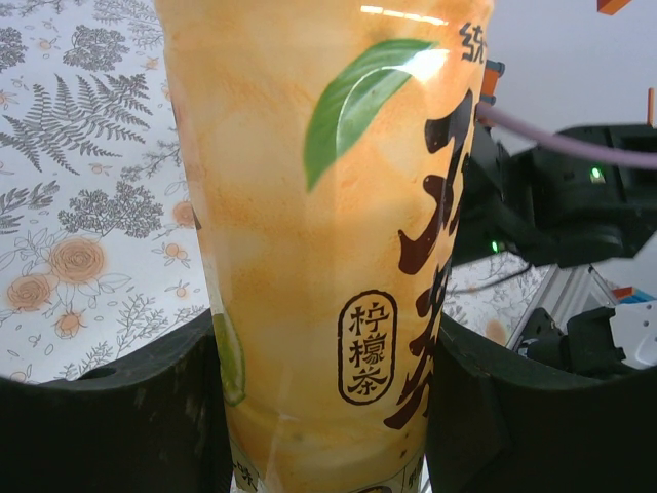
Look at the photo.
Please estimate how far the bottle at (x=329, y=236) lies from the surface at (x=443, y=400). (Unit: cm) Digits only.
5.0

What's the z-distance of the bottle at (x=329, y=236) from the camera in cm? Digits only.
6.5

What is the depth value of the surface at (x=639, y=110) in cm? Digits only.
59.6

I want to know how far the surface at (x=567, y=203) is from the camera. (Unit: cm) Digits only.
23.8

